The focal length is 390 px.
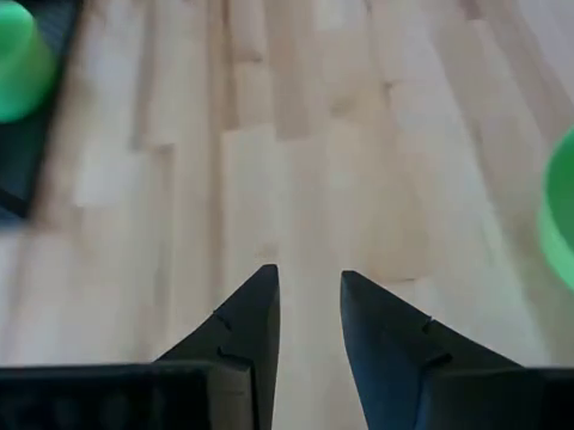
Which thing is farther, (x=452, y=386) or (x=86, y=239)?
(x=86, y=239)

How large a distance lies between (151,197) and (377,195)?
0.17 meters

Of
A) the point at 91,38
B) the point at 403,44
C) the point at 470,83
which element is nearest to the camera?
the point at 470,83

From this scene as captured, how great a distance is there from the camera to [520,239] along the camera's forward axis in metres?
0.24

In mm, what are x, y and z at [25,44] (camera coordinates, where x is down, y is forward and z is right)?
(-158, 349, -242)

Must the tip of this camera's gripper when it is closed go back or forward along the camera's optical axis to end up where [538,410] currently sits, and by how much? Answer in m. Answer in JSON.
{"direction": "back", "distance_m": 0.072}

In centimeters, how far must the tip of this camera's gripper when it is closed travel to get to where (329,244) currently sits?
15.2

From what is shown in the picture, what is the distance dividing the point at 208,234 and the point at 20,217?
6.77 inches

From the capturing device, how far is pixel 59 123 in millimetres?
369

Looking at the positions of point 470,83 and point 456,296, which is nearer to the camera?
point 456,296

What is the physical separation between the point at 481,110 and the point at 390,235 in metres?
0.12

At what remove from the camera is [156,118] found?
1.131 feet

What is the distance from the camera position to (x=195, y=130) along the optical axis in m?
0.33

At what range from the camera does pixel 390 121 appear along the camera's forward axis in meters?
0.29

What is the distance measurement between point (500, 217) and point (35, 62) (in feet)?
1.38

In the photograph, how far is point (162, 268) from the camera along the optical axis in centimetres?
27.8

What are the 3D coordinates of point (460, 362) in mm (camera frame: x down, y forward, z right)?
(23, 60, 27)

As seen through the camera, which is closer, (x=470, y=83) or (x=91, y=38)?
(x=470, y=83)

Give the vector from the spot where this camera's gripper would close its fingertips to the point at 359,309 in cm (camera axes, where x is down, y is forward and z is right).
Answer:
(0.1, -2.3, 0.9)

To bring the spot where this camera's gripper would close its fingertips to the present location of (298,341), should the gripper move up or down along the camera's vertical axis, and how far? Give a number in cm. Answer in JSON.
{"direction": "down", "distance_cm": 5.7}

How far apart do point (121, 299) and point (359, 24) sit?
0.30 meters

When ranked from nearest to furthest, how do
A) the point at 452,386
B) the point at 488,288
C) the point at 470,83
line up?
the point at 452,386 < the point at 488,288 < the point at 470,83

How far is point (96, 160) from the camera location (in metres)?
0.34

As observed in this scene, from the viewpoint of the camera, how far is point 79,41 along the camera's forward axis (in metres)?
0.42

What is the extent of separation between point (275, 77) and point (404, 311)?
0.30 metres

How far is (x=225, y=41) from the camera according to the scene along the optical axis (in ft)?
1.22

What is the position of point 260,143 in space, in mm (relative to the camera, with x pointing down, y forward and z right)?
(-57, 309, -22)
